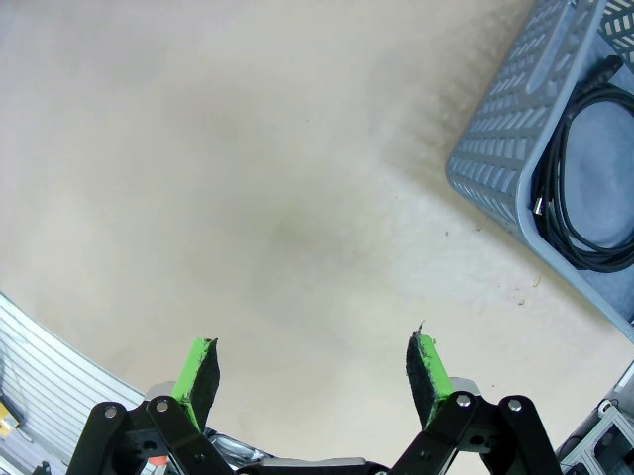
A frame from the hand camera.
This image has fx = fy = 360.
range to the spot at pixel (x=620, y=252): 24.6 cm
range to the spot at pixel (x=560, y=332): 27.8 cm
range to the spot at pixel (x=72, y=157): 24.4 cm
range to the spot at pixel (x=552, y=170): 21.9 cm
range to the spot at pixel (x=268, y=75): 22.7 cm
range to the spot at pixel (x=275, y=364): 29.1 cm
